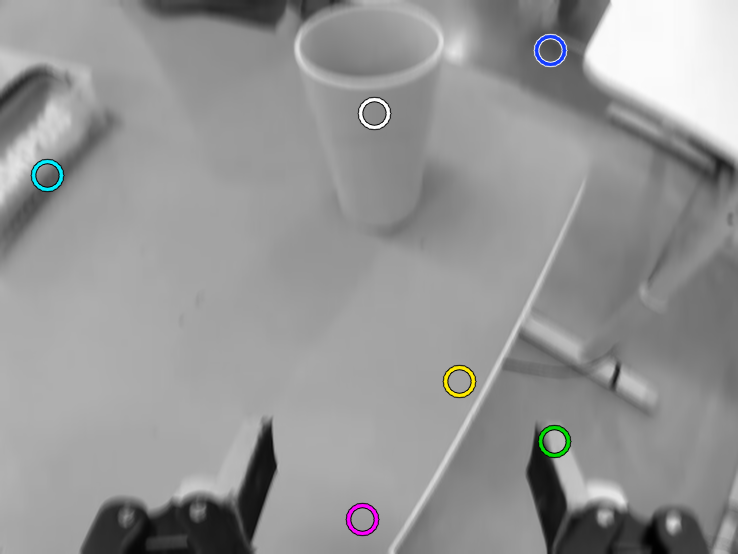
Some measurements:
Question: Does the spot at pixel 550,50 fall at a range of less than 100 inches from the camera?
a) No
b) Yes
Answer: b) Yes

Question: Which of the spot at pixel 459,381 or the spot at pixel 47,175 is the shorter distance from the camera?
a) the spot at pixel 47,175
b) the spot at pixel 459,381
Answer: b) the spot at pixel 459,381

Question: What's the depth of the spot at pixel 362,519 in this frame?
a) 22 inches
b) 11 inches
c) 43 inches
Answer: b) 11 inches

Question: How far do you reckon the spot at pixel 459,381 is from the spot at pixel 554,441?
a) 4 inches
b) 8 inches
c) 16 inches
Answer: b) 8 inches

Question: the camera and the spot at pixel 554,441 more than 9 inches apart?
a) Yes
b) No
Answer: b) No

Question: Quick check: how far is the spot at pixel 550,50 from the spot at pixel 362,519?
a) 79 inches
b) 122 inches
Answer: a) 79 inches

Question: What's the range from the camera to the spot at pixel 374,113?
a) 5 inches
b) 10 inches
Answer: b) 10 inches

